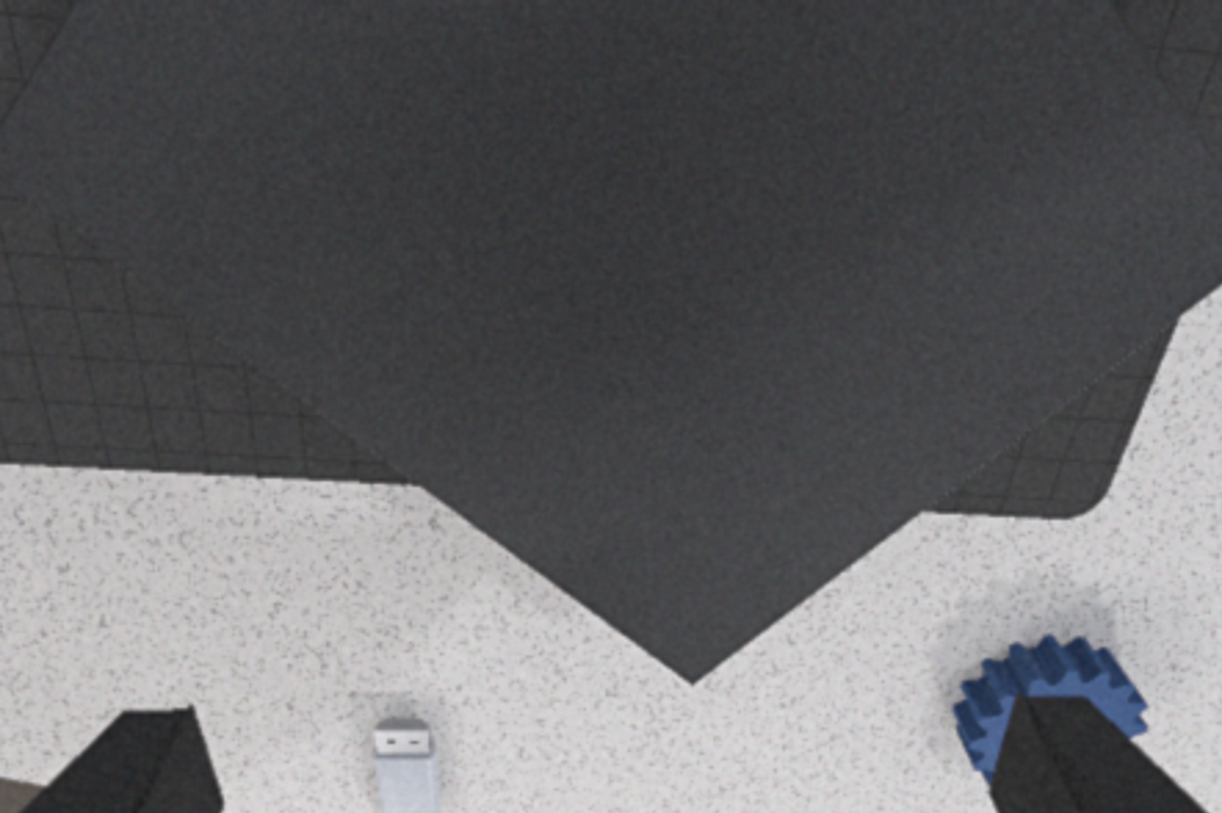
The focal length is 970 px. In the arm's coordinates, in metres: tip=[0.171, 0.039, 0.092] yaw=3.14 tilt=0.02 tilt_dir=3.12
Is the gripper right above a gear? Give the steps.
Gear: at (1043, 676)
Going straight down, the gripper lands at: (598, 468)
Gap right in the picture ~ 0.113 m
Gap up in the picture ~ -0.085 m
Picture right, in the arm's axes = (cos(yaw), sin(yaw)) = (cos(3.14), sin(3.14)) = (-1.000, 0.002)
Picture up, in the arm's axes = (-sin(yaw), cos(yaw)) = (-0.002, -1.000)
Move = gap right * picture right + gap up * picture up = 0.113 * (-1.000, 0.002) + (-0.085) * (-0.002, -1.000) = (-0.113, 0.085) m
New position = tip + move = (0.171, 0.039) + (-0.113, 0.085) = (0.058, 0.124) m
Length of the move = sqrt((-0.113)**2 + 0.085**2) = 0.141 m
Lined up (within 0.02 m)? 0.141 >= 0.02, so no
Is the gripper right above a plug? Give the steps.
Plug: at (407, 778)
Going straight down, the gripper lands at: (598, 468)
Gap right in the picture ~ -0.054 m
Gap up in the picture ~ -0.119 m
Picture right, in the arm's axes = (cos(yaw), sin(yaw)) = (cos(3.14), sin(3.14)) = (-1.000, 0.002)
Picture up, in the arm's axes = (-sin(yaw), cos(yaw)) = (-0.002, -1.000)
Move = gap right * picture right + gap up * picture up = -0.054 * (-1.000, 0.002) + (-0.119) * (-0.002, -1.000) = (0.054, 0.119) m
New position = tip + move = (0.171, 0.039) + (0.054, 0.119) = (0.225, 0.158) m
Length of the move = sqrt(0.054**2 + 0.119**2) = 0.131 m
Lined up (within 0.02 m)? 0.131 >= 0.02, so no
